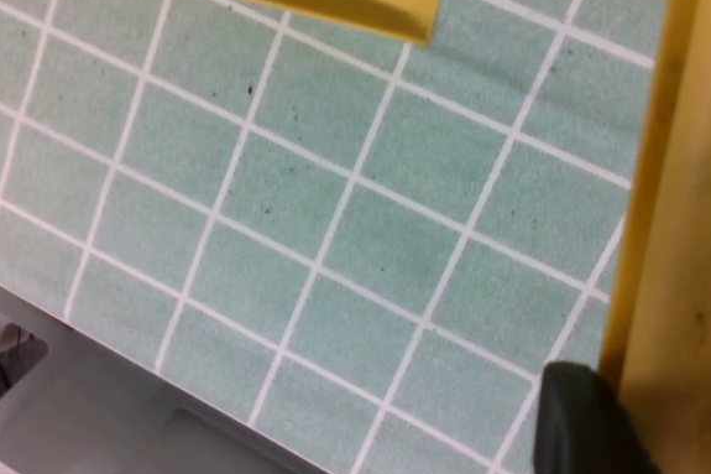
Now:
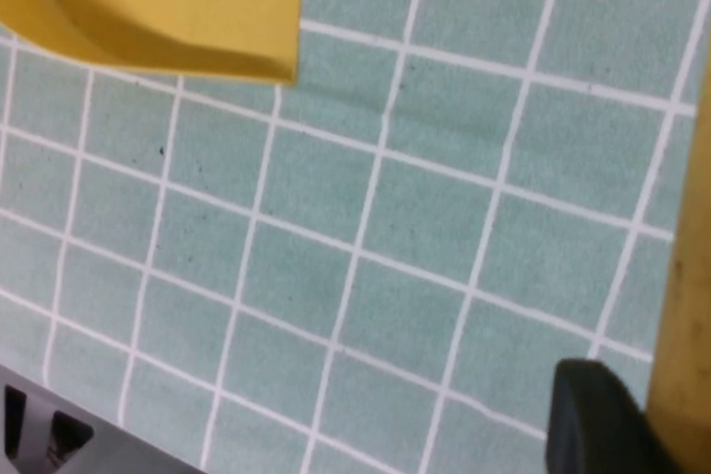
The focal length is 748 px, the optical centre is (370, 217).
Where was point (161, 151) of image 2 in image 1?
[249, 89]
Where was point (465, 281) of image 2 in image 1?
[584, 279]
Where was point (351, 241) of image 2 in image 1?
[463, 221]
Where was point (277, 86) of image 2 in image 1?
[407, 43]
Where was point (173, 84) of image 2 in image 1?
[277, 18]
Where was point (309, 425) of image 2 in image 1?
[382, 396]
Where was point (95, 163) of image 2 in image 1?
[163, 89]
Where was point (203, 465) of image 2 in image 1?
[252, 422]
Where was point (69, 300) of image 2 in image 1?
[110, 233]
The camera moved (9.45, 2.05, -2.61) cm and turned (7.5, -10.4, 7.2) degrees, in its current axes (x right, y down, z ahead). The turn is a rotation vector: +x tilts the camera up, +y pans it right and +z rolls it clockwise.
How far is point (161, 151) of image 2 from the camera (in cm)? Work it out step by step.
Same point in image 1: (249, 89)
Lens distortion: small
Corrected for the turn = (249, 89) rotated by (-7.5, 10.4, -7.2) degrees = (378, 196)
Shift in x = 378 - 161 = 217 px
Pixels from centre = 378 - 370 = 8 px
Depth = (focal length × move right - pixels from centre × move ahead) / shift = (748 × 9.45 - 8 × (-2.61)) / 217 = (7068.6 - (-20.88)) / 217 = 7089.48 / 217 = 32.7 cm
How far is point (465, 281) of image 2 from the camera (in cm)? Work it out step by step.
Same point in image 1: (584, 279)
Lens distortion: small
Corrected for the turn = (584, 279) rotated by (-7.5, 10.4, -7.2) degrees = (760, 348)
Shift in x = 760 - 465 = 295 px
Pixels from centre = 760 - 370 = 390 px
Depth = (focal length × move right - pixels from centre × move ahead) / shift = (748 × 9.45 - 390 × (-2.61)) / 295 = (7068.6 - (-1017.9)) / 295 = 8086.5 / 295 = 27.4 cm
